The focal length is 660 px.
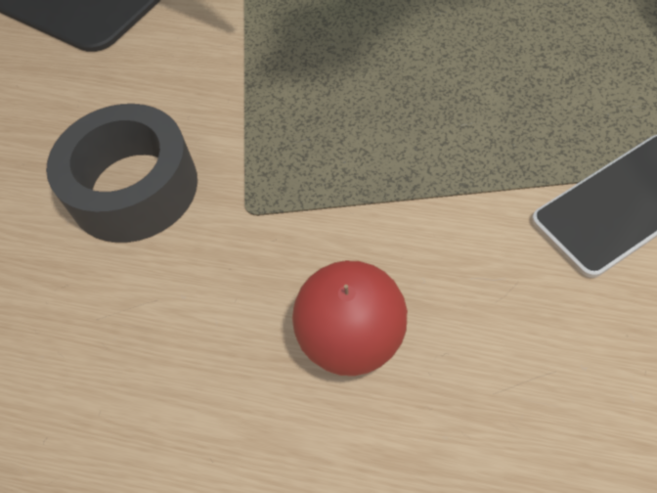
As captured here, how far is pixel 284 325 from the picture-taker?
1.697 feet

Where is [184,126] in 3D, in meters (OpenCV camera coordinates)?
(-0.137, -0.114, 0.634)

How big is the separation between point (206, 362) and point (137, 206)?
13.7cm

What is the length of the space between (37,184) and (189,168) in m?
0.152

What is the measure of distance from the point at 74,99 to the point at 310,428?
0.413m

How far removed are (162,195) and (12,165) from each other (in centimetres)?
18.3

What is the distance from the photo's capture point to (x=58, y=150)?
1.858 ft

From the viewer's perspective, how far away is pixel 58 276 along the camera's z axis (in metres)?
0.558

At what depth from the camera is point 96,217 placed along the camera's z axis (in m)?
0.538

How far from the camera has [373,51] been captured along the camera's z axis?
0.662 metres

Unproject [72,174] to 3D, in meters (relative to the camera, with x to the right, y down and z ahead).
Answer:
(-0.212, -0.060, 0.555)

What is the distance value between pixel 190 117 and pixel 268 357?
0.862 ft

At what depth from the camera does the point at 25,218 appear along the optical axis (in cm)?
59.2

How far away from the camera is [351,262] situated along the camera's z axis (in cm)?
46.6

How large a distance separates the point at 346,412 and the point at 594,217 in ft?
0.837

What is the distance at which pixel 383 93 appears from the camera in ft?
2.072

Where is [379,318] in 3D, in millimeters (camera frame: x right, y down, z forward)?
(34, 48, 438)

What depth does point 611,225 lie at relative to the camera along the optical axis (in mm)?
526
